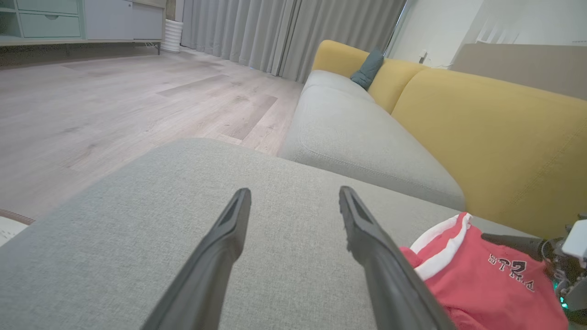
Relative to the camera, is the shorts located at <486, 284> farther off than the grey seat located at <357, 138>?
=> nope
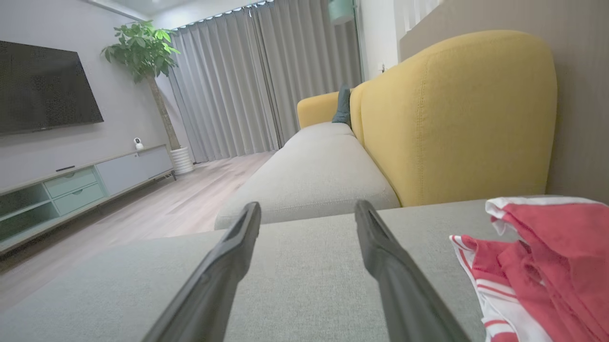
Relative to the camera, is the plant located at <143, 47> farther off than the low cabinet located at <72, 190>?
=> yep
